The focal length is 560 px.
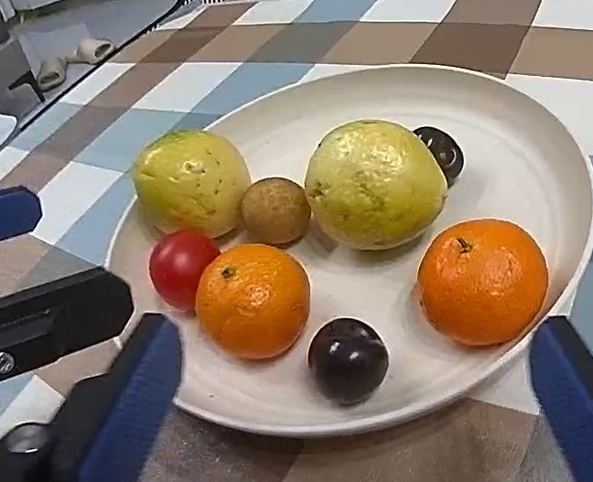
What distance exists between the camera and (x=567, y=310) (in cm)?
18.5

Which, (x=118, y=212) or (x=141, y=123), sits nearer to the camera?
(x=118, y=212)

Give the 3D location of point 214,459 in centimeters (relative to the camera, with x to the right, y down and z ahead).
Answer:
(-3.0, 7.8, 18.9)

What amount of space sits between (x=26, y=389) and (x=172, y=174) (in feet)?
0.414

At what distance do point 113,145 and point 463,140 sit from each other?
0.811 ft

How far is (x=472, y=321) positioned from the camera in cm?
17.1

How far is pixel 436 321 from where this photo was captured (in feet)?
0.593

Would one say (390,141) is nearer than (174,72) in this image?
Yes

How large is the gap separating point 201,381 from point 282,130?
151 millimetres

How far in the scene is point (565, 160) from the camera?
0.687 ft

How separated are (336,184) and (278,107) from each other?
113 mm

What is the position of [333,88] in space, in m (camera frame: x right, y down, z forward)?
(0.020, -0.083, 0.298)

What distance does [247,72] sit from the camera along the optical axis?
40.2 centimetres

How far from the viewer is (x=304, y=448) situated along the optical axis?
0.600 feet

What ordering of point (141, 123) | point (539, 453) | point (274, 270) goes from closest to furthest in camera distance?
point (539, 453)
point (274, 270)
point (141, 123)

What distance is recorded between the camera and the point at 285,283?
0.642ft

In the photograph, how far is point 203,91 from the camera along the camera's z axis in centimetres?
40.1

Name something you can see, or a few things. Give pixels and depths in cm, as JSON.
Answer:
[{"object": "guava", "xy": [376, 185], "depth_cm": 19.8}, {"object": "plum", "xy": [349, 361], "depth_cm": 17.4}, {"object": "white plate", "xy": [522, 119], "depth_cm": 23.7}]
